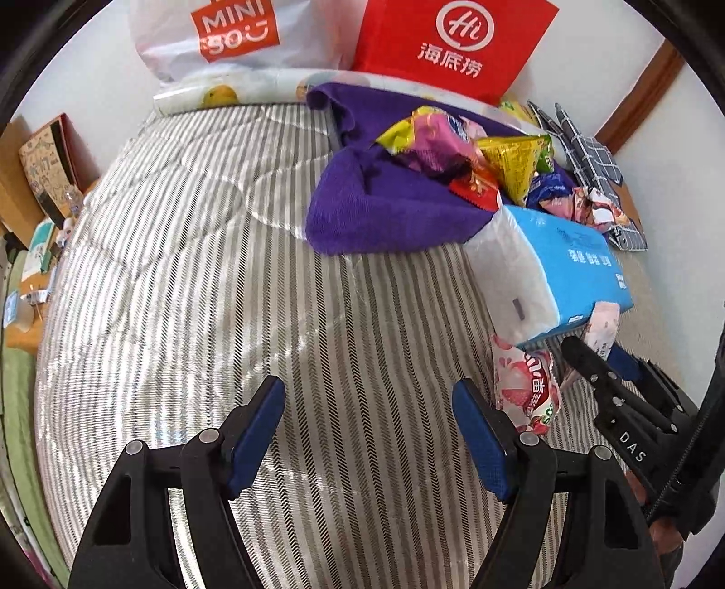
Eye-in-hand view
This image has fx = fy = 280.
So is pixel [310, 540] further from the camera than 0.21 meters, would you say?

No.

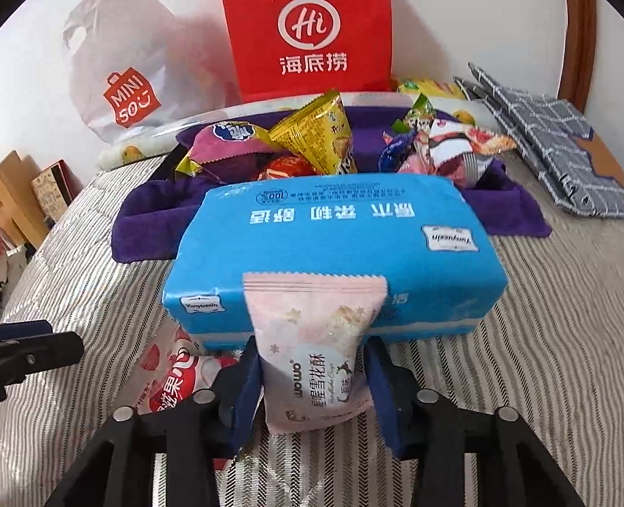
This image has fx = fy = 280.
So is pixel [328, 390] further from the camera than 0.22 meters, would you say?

No.

